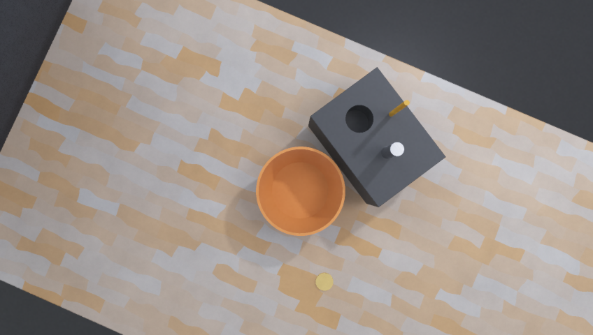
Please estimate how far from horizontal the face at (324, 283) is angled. Approximately 0°
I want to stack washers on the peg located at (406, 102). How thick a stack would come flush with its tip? Approximately 6.0cm
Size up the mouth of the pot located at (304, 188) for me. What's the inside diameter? Approximately 10.3cm
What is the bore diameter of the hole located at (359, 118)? Approximately 3.3cm
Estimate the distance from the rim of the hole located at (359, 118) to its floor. Approximately 3.0cm
